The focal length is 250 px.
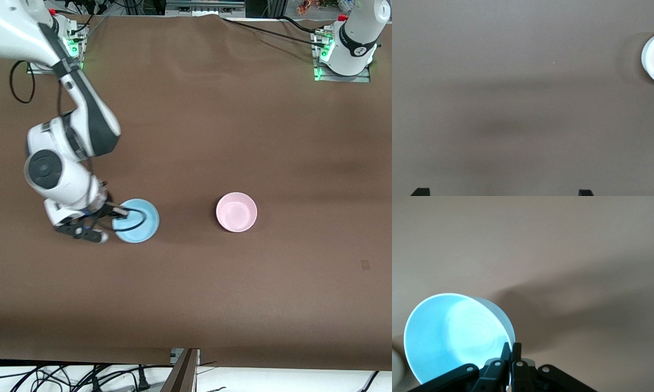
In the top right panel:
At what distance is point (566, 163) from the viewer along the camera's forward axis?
63.2cm

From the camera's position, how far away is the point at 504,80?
1.875 feet

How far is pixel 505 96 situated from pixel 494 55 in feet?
0.319

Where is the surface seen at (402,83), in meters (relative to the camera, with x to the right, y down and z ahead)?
(-0.274, -0.034, 0.567)

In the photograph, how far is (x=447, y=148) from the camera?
0.614 m

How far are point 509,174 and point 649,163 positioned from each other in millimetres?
358

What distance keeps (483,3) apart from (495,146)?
1.084 ft

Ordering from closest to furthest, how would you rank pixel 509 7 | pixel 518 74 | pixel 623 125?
pixel 509 7, pixel 518 74, pixel 623 125

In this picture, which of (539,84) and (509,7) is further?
(539,84)

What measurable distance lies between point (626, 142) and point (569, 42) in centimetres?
28.6

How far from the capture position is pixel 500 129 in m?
0.603

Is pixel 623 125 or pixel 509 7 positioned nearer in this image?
pixel 509 7

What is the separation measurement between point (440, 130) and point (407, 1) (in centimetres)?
29.4

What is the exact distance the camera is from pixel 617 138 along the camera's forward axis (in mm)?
617

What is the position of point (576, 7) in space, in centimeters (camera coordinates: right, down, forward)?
(11.3, -19.1, 53.3)

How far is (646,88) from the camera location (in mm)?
584

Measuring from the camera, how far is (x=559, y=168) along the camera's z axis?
636mm

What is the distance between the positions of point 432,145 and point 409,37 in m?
0.261

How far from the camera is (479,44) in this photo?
0.549m

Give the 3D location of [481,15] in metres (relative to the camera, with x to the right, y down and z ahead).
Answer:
(-0.088, -0.175, 0.533)

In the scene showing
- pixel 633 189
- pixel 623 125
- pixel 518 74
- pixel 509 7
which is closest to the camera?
pixel 509 7

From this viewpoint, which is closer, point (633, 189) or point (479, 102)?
point (479, 102)

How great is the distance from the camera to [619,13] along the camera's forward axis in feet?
1.767
